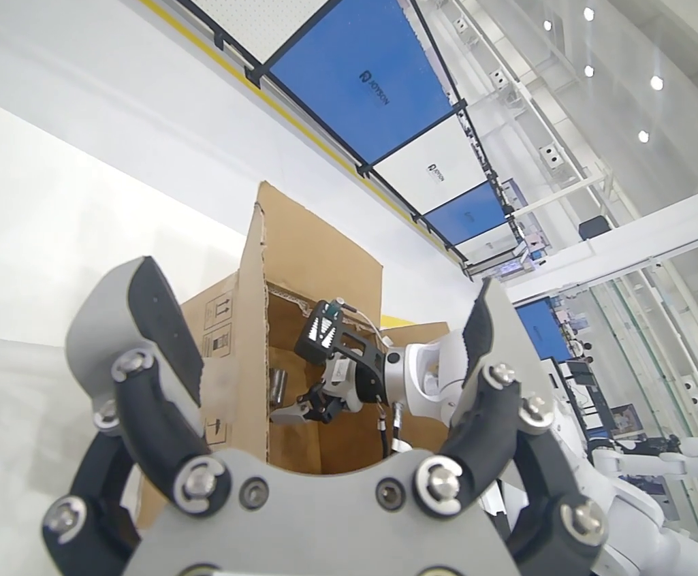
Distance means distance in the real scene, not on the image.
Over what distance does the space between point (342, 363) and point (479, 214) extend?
15.128 feet

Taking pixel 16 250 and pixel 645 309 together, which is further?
pixel 645 309

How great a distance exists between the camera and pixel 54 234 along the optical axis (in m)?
0.34

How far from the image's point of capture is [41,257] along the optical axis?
320mm

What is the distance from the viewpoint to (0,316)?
27.7 cm

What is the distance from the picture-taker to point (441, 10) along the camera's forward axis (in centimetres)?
626.8

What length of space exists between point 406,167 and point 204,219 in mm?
3135

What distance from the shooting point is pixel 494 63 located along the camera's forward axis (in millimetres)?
6685

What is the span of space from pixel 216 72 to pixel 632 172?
8.00 metres

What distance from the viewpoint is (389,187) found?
3.60 metres

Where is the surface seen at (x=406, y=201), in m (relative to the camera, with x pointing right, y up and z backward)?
(0.687, 1.041, -3.899)

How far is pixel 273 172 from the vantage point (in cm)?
194.3

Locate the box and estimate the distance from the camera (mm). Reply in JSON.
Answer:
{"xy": [320, 259], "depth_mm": 468}

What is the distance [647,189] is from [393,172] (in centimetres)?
605.8

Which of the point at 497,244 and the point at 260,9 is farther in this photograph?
the point at 497,244

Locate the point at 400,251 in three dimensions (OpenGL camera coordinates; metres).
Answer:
(0.540, 0.382, -3.434)

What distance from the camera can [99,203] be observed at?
391mm

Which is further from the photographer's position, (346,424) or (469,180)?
(469,180)
